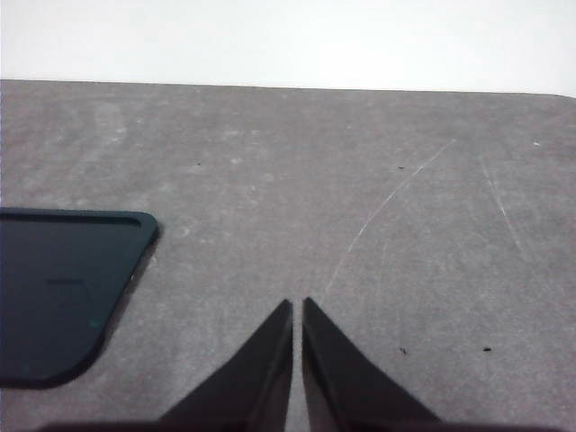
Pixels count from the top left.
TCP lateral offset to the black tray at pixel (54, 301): left: 15.9 centimeters
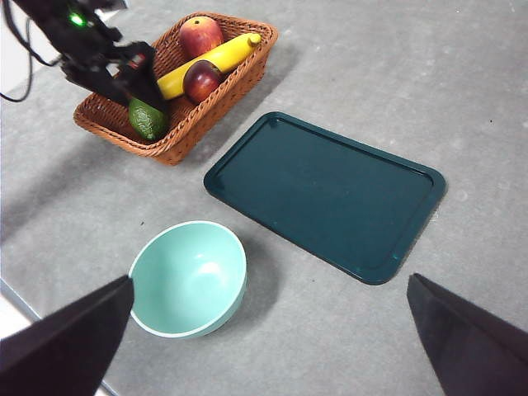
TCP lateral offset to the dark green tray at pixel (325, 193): right: 6.6 centimeters
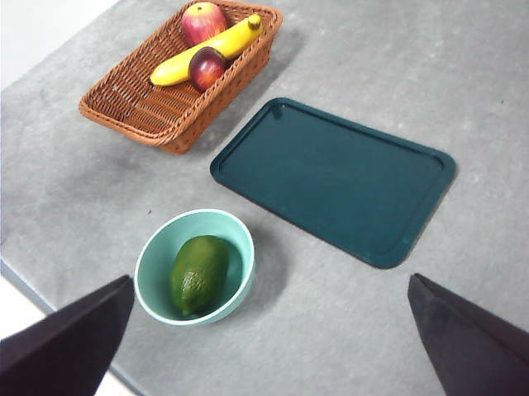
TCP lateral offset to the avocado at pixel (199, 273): left: 7.0 centimeters
